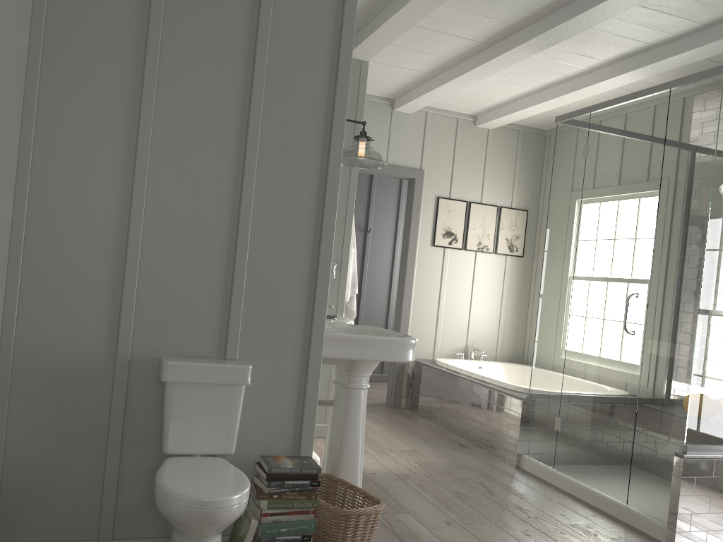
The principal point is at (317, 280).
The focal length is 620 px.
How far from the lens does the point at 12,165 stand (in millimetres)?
2065

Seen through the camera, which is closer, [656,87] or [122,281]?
[122,281]

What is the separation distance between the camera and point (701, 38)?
362 centimetres

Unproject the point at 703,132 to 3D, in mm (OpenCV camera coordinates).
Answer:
(1920, -739, 3105)

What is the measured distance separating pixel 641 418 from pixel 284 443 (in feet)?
6.60

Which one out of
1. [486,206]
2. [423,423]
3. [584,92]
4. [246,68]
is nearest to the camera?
[246,68]

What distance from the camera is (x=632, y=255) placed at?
3460 millimetres

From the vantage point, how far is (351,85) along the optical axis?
440 cm

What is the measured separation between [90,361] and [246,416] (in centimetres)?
62

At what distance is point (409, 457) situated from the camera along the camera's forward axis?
4131 mm

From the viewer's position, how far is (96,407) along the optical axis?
7.46 ft

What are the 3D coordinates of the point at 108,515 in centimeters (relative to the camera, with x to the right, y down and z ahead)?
(-77, 86, 229)

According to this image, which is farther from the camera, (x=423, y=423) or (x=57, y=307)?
(x=423, y=423)

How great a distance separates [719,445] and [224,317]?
2.55 meters

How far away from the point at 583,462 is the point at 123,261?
2890 millimetres

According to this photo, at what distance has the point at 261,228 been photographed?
2.44 meters

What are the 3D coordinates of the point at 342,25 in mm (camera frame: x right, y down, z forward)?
(101, -1021, 2498)

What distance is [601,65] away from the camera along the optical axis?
14.1 feet

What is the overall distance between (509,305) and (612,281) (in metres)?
2.51

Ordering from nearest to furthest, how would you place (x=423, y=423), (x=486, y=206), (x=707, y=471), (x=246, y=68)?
(x=246, y=68)
(x=707, y=471)
(x=423, y=423)
(x=486, y=206)

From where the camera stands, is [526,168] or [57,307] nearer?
[57,307]

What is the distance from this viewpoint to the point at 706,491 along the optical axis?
3038mm

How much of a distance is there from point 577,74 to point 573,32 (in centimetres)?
102
